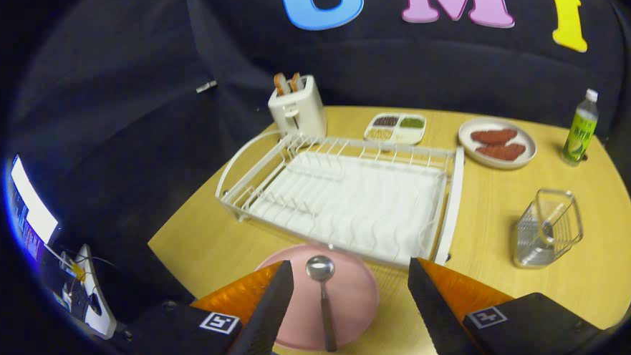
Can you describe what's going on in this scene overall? A gripper with black and orange fingers reaches over a light wooden table set with kitchen items, including a white wire rack, a toaster, plates and a bottle. A spoon rests on a pink plate near the gripper. Dark fabric hangs behind the table, with colourful letters on it.
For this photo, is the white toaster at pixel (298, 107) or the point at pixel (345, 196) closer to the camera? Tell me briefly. Looks like the point at pixel (345, 196).
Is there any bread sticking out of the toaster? Yes, there is.
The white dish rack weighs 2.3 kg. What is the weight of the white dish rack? The white dish rack weighs 2.3 kg.
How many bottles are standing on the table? There is one bottle on the table.
